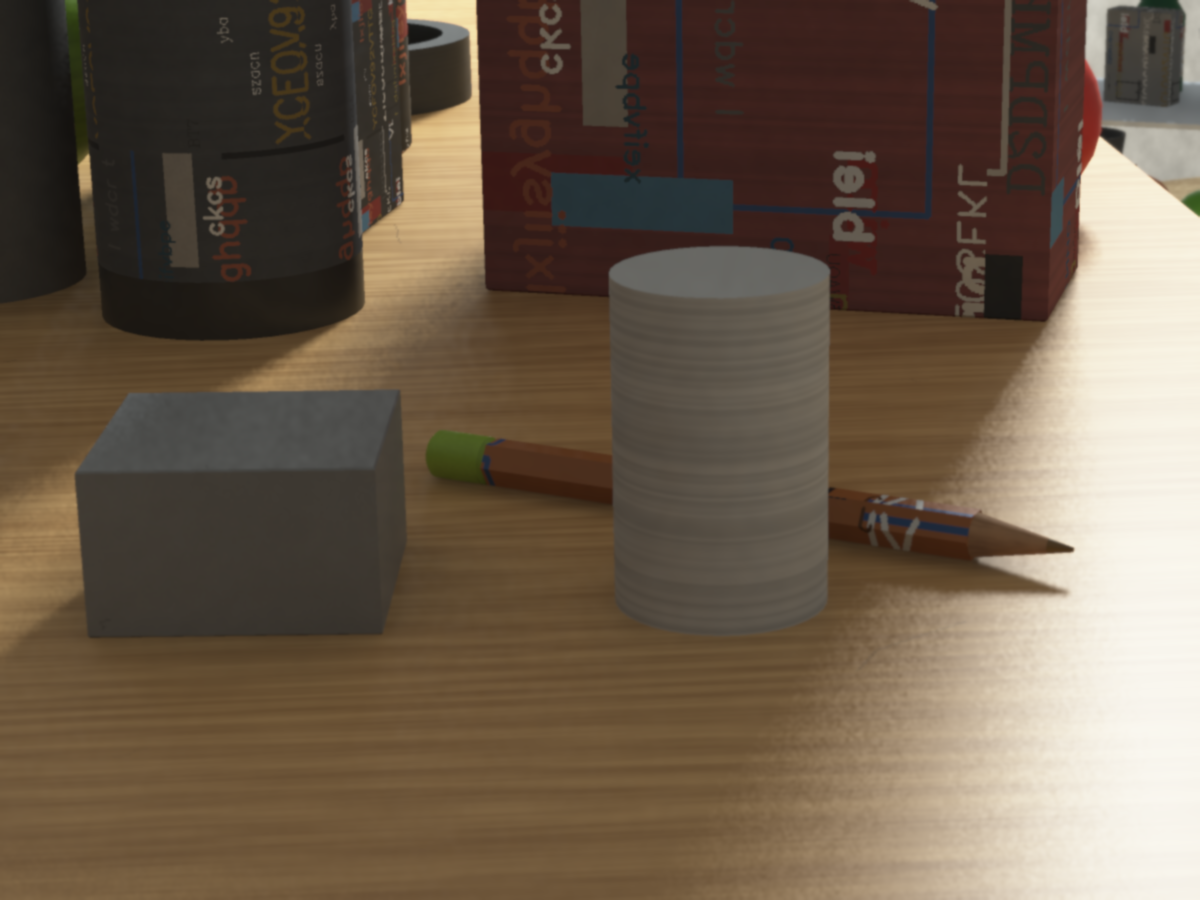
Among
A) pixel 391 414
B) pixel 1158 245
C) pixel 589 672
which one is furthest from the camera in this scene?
pixel 1158 245

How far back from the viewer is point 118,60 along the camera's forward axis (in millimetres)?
644

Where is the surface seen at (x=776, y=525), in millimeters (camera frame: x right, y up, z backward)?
(31, -13, -455)

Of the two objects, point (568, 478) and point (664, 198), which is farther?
point (664, 198)

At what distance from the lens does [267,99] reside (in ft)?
2.112

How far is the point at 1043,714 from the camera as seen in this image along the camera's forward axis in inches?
16.66

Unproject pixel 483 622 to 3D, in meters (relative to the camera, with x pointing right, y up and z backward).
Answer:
(-0.021, -0.031, -0.467)

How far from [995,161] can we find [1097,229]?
11.8 centimetres

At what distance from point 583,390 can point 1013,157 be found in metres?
0.128

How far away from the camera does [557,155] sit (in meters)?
0.685

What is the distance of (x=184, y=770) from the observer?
409 millimetres

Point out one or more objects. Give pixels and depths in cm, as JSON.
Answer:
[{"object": "block", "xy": [243, 514], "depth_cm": 45.6}]

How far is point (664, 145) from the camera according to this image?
67.5cm

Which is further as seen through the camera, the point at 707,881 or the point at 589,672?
the point at 589,672

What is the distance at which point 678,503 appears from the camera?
45.3cm

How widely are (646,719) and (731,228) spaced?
0.895 feet

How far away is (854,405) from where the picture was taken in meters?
0.593
